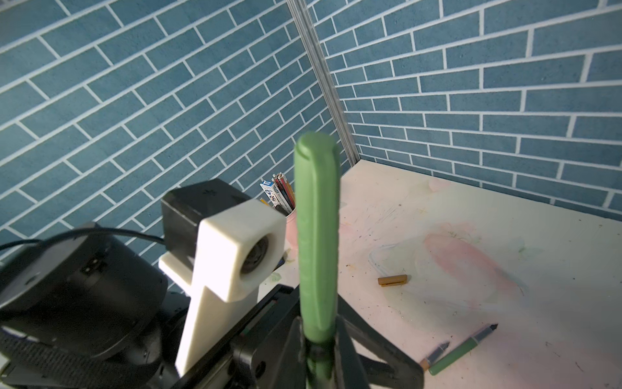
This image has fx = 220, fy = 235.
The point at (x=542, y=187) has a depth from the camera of 17 inches.
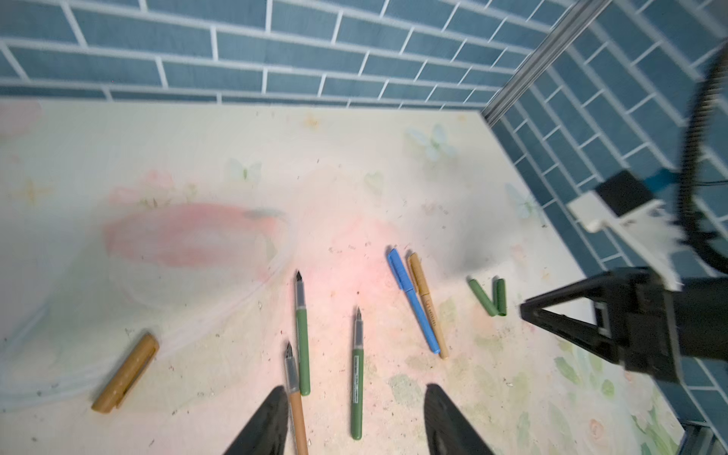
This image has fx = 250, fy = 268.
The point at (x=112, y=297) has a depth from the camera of 9 inches.
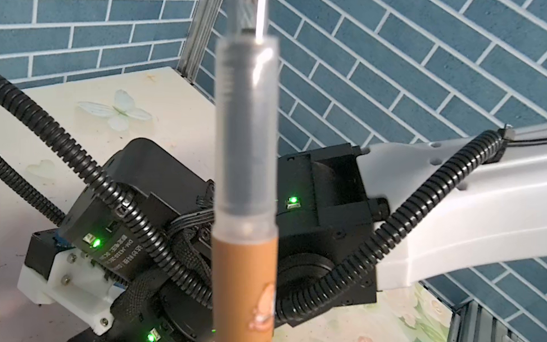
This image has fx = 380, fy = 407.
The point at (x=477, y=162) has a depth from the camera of 7 inches.
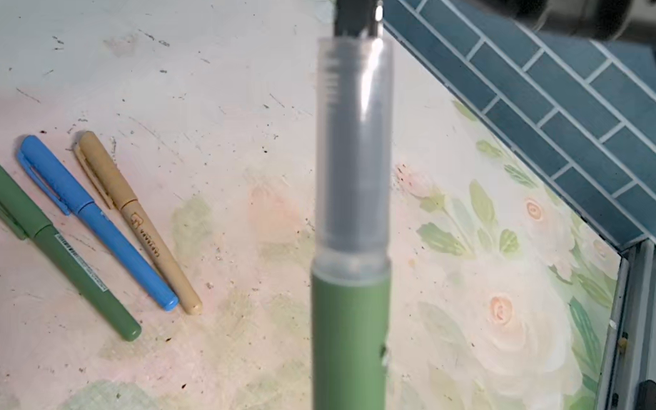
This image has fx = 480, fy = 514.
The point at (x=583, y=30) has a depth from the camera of 4 inches.
